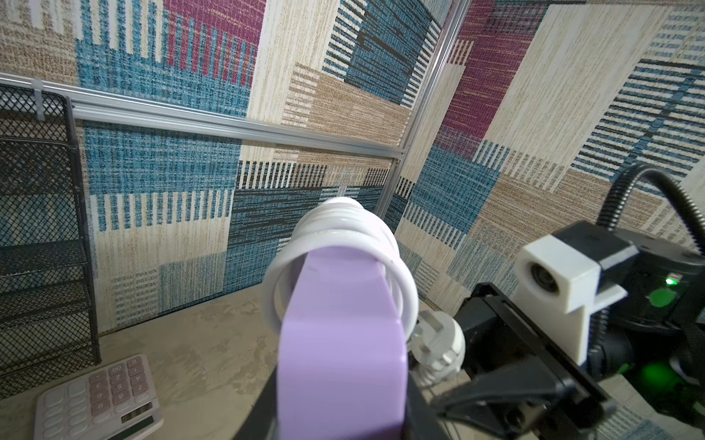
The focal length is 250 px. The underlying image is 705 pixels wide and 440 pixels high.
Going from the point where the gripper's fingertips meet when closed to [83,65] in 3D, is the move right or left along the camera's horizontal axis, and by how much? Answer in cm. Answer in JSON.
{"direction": "left", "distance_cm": 28.6}

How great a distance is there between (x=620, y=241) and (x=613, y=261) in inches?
0.59

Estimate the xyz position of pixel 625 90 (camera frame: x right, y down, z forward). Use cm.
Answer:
(58.6, -23.7, 50.6)

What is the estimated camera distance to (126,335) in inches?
17.28

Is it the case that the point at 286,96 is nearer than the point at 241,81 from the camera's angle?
No

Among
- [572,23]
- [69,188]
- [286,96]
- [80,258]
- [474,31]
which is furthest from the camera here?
[474,31]

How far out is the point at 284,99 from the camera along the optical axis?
477 millimetres

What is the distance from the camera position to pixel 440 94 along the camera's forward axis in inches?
30.20

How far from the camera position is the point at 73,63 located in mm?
267

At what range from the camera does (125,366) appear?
0.40 metres

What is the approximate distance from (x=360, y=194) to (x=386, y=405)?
2.458 feet

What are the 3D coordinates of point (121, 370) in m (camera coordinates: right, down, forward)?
(-0.347, 0.234, 0.389)

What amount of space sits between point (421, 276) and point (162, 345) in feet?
2.41

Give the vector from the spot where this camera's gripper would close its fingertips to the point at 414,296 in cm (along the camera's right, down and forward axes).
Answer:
(3.4, -1.4, 2.1)

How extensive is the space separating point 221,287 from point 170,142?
1.106 feet

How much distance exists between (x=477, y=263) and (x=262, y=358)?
0.63 metres

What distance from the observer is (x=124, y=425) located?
0.33 m

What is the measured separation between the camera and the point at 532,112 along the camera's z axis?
0.61 meters

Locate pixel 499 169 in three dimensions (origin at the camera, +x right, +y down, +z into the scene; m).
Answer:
(0.433, -0.114, 0.673)

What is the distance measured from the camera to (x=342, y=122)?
24.18 inches

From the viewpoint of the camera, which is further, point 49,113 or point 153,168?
point 153,168

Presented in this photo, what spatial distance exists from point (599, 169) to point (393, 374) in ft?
2.44

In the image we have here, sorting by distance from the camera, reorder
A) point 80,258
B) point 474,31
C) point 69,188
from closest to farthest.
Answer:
1. point 69,188
2. point 80,258
3. point 474,31

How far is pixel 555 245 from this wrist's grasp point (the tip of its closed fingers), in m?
0.14

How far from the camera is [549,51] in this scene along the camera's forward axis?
0.58 m

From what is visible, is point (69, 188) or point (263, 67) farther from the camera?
point (263, 67)

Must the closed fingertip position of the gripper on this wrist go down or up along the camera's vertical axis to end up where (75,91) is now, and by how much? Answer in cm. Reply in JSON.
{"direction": "up", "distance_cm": 17.9}
